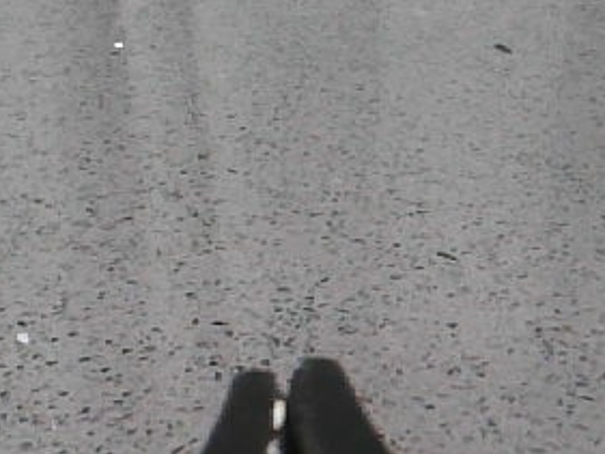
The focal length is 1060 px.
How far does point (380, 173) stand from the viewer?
34.1cm

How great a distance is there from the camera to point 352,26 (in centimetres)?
46.3

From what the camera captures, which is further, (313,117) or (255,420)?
(313,117)

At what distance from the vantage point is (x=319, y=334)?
0.27m

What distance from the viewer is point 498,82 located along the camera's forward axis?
0.41m

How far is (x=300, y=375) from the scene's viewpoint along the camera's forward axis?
11.2 cm

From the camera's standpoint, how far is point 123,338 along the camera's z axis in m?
0.26

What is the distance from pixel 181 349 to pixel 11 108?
156mm

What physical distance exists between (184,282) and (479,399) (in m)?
0.08

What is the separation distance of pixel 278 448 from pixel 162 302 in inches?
7.18

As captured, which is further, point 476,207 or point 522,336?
point 476,207

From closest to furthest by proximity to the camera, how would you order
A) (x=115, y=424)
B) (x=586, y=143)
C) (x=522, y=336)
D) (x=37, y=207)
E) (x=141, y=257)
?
(x=115, y=424)
(x=522, y=336)
(x=141, y=257)
(x=37, y=207)
(x=586, y=143)

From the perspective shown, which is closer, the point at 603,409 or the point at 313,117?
the point at 603,409

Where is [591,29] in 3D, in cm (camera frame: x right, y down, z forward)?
(12.9, -8.9, 47.3)

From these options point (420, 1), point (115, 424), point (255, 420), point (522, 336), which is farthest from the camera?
point (420, 1)

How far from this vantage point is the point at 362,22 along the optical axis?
0.47m

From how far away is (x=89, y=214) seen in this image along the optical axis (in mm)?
311

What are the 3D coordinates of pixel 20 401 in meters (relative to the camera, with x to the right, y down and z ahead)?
(-0.063, 0.039, 0.238)

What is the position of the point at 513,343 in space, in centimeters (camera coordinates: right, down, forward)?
(5.2, 2.8, 26.5)

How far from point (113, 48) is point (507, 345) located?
231mm

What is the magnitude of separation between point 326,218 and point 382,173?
0.04 meters

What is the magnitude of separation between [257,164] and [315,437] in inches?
9.87

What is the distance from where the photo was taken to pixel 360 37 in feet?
1.49
